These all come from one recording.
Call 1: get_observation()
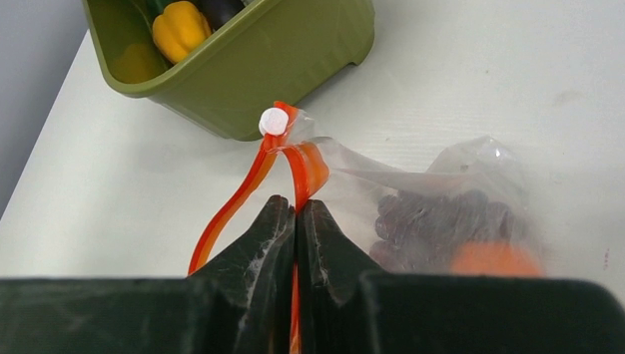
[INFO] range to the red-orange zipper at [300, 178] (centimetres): 13.8
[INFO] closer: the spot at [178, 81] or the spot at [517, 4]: spot at [178, 81]
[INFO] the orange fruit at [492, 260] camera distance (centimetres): 34.5
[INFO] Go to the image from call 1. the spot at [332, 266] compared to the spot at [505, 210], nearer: spot at [332, 266]
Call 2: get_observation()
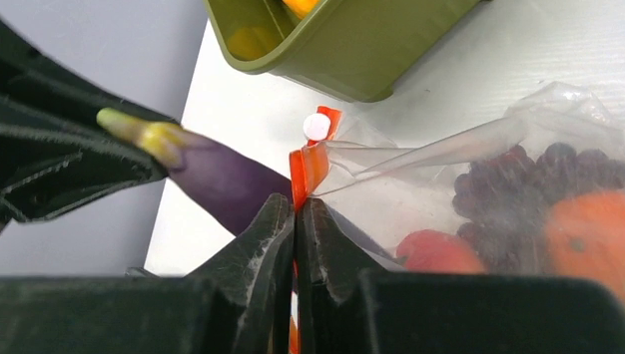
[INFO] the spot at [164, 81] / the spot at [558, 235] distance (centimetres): 71.7
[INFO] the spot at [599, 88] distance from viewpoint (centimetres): 33.5
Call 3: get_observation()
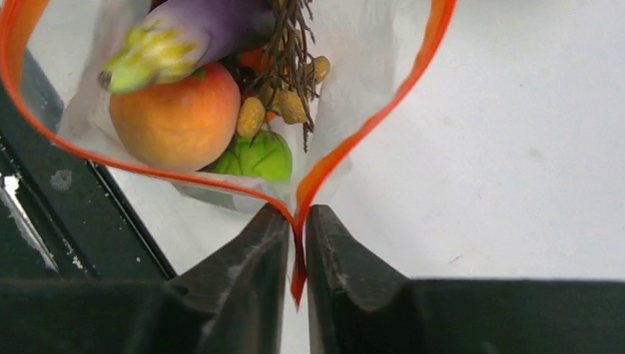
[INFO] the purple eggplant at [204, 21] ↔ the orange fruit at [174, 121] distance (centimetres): 4.8
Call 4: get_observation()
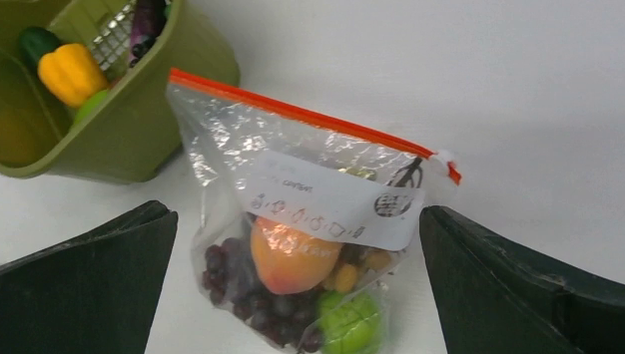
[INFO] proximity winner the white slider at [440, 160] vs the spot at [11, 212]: white slider at [440, 160]
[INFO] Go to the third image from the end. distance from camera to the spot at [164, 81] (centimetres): 81.8
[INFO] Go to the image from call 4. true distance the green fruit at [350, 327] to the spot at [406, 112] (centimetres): 23.5
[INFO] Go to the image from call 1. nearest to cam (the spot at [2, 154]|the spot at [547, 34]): spot at [547, 34]
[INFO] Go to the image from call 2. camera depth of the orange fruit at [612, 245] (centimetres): 30.9
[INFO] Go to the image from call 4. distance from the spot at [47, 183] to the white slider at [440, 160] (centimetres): 59.2
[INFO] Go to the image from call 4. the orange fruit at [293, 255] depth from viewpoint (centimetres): 33.7
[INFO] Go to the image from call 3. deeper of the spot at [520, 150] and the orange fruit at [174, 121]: spot at [520, 150]
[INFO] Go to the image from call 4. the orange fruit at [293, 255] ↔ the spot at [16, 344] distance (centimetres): 27.2
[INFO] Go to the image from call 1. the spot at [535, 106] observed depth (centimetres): 38.7
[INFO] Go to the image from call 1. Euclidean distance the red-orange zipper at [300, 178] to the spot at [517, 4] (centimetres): 40.0
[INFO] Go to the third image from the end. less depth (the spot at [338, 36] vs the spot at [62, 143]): spot at [62, 143]
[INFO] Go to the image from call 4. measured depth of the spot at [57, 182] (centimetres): 62.2
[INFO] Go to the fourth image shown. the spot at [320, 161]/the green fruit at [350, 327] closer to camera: spot at [320, 161]
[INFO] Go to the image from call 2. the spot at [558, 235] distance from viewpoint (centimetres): 33.2
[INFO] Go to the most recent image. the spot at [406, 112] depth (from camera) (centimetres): 47.4
